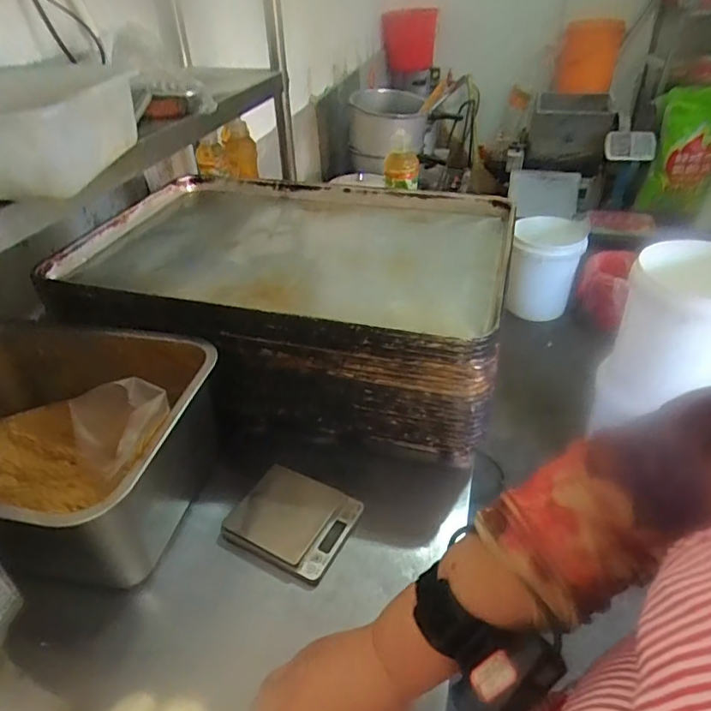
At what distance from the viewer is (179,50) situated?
3.797 ft

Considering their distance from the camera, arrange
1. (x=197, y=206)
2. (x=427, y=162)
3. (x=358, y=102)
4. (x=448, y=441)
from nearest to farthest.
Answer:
1. (x=448, y=441)
2. (x=197, y=206)
3. (x=358, y=102)
4. (x=427, y=162)

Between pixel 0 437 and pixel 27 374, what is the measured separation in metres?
0.083

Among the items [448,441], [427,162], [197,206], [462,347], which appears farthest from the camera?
[427,162]

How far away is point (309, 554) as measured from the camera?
54.0 centimetres

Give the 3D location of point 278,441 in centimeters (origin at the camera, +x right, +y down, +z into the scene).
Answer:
(-10.4, 11.7, 71.3)

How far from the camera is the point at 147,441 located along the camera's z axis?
0.483 meters

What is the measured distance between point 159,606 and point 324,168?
6.487 feet

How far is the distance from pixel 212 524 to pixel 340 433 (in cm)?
19.3

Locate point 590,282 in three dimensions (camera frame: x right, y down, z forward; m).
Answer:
(1.016, -0.317, 2.261)

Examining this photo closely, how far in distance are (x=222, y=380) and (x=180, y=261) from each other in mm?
186

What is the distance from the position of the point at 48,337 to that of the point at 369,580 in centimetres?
50.1

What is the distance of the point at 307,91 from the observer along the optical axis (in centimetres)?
218.3

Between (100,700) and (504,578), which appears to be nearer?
(504,578)

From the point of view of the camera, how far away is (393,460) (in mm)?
689

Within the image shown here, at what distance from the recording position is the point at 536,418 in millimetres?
2055

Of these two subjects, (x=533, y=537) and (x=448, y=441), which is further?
(x=448, y=441)

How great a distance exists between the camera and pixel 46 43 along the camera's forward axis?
90.8 centimetres

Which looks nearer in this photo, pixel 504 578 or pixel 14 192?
pixel 504 578

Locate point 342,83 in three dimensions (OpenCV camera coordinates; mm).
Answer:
(-61, -1250, 2405)

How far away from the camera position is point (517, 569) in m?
0.329

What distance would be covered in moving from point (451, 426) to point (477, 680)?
0.310 m

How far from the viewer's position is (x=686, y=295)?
128.2 centimetres
